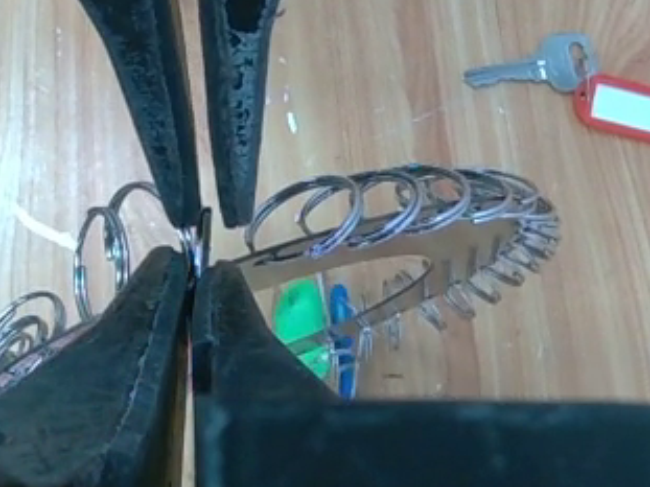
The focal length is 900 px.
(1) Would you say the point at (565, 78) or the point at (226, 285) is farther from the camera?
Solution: the point at (565, 78)
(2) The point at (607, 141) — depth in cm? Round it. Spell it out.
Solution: thirty-seven centimetres
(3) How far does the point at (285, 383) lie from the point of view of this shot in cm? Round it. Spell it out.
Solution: nine centimetres
